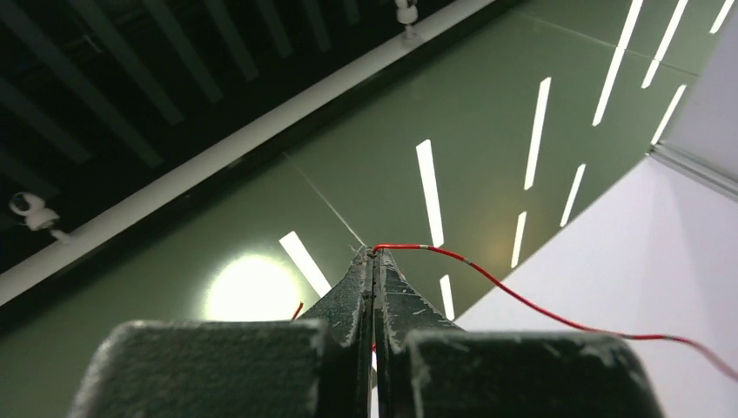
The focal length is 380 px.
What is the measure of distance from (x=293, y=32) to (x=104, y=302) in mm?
1058

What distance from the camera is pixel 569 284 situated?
759 mm

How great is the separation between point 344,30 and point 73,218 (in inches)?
44.38

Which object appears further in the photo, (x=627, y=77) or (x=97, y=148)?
(x=627, y=77)

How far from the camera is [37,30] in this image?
3.010 feet

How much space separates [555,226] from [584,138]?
340 mm

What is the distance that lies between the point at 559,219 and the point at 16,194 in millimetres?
1504

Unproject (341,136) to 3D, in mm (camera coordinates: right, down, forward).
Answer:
(-119, -259, 1339)

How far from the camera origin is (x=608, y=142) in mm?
1087

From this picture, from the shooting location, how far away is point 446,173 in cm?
115.0

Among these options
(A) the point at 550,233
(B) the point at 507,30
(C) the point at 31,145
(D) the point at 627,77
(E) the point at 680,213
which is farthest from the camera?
(B) the point at 507,30

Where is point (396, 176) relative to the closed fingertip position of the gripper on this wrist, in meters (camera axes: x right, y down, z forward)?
(0.067, -0.123, 1.037)

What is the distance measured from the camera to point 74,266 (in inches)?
44.63

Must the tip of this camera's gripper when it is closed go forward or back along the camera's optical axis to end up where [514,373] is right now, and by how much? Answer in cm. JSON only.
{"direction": "back", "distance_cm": 11.2}

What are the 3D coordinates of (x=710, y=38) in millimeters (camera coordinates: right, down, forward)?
(1137, -578, 1262)

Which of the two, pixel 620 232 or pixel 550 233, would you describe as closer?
pixel 620 232

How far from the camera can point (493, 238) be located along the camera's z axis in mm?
983

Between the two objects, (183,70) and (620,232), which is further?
(183,70)

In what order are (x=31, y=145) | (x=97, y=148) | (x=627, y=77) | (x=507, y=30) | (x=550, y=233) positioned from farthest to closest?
(x=507, y=30) → (x=627, y=77) → (x=97, y=148) → (x=31, y=145) → (x=550, y=233)

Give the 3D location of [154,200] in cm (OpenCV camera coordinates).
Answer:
(-72.9, -2.8, 123.2)

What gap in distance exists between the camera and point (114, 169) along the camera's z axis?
3.912 feet

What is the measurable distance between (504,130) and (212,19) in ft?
3.195

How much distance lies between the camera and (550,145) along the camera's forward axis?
1.128 meters

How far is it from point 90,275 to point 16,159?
0.385 meters

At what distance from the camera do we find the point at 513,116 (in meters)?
1.230

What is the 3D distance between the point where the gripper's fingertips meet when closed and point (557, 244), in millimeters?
773

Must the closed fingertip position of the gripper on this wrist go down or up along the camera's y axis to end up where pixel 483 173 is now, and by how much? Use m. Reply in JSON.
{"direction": "up", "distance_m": 0.125}
